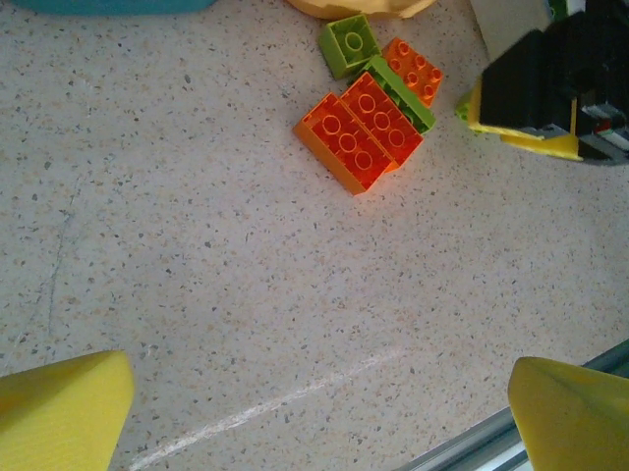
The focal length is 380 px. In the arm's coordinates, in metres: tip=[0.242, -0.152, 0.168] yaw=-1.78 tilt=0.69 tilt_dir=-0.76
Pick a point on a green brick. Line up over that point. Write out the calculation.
Green brick: pixel (348, 43)
Going straight down, the gripper lands at: (220, 312)
Error right in the image ≈ 0.080 m
Error up in the image ≈ 0.187 m
Image right, in the arm's axes = (cos(yaw), sin(yaw)) = (cos(-1.78), sin(-1.78)) = (-0.208, -0.978)
Image up, in the arm's axes = (-sin(yaw), cos(yaw)) = (0.978, -0.208)
Move = error right × image right + error up × image up = 0.080 × (-0.208, -0.978) + 0.187 × (0.978, -0.208) = (0.166, -0.117) m
Goal = tip + move = (0.242, -0.152) + (0.166, -0.117) = (0.408, -0.269) m
Distance to move = √(0.166² + (-0.117)²) = 0.203 m
Lined up before moving (within 0.02 m)? 0.203 ≥ 0.02, so no
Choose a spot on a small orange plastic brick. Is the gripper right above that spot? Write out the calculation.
Small orange plastic brick: pixel (423, 78)
Going straight down, the gripper lands at: (220, 312)
Error right in the image ≈ 0.139 m
Error up in the image ≈ 0.170 m
Image right, in the arm's axes = (cos(yaw), sin(yaw)) = (cos(-1.78), sin(-1.78)) = (-0.208, -0.978)
Image up, in the arm's axes = (-sin(yaw), cos(yaw)) = (0.978, -0.208)
Move = error right × image right + error up × image up = 0.139 × (-0.208, -0.978) + 0.170 × (0.978, -0.208) = (0.137, -0.171) m
Goal = tip + move = (0.242, -0.152) + (0.137, -0.171) = (0.379, -0.323) m
Distance to move = √(0.137² + (-0.171)²) = 0.219 m
Lined up (within 0.02 m)? 0.219 ≥ 0.02, so no
